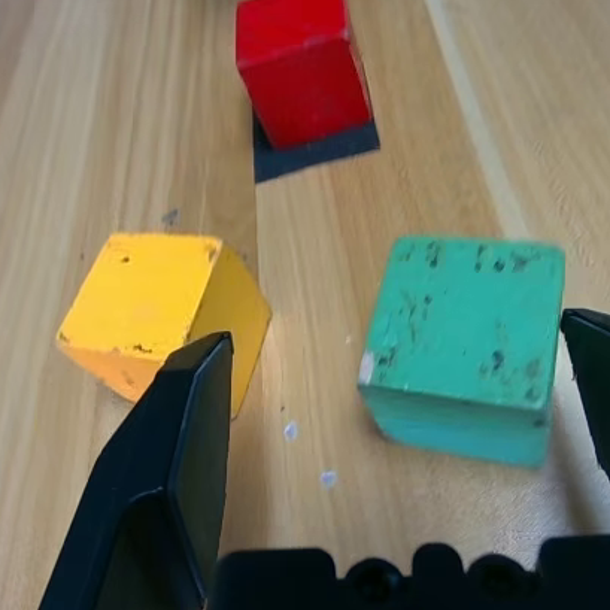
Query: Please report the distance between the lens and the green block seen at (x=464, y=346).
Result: 12.3 cm
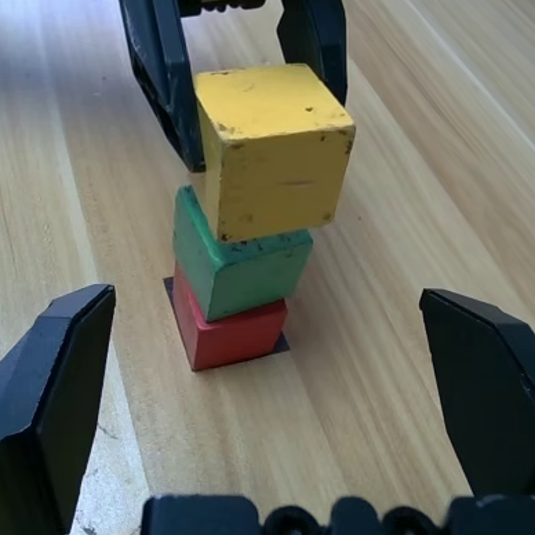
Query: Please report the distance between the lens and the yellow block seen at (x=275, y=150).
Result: 15.2 cm
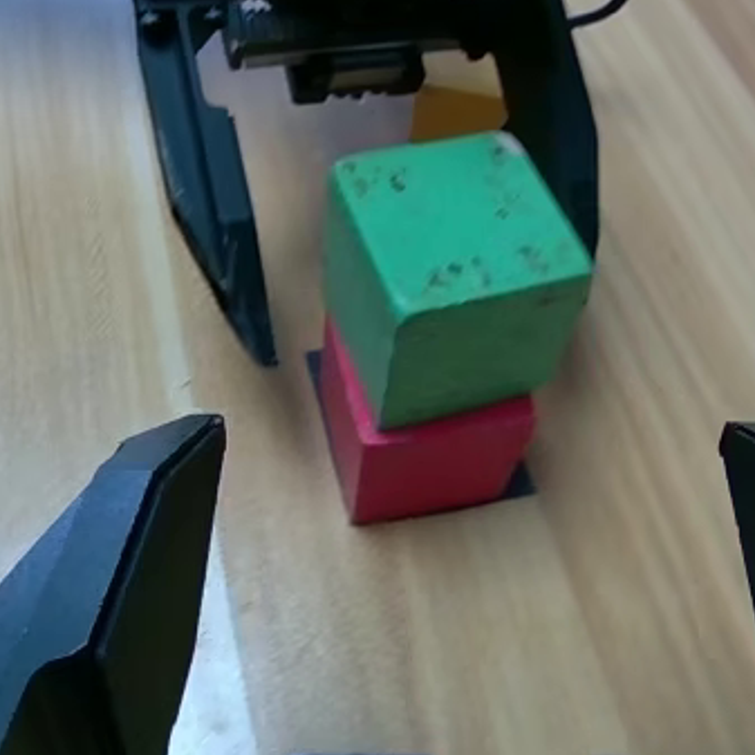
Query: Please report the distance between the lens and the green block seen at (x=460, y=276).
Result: 16.1 cm
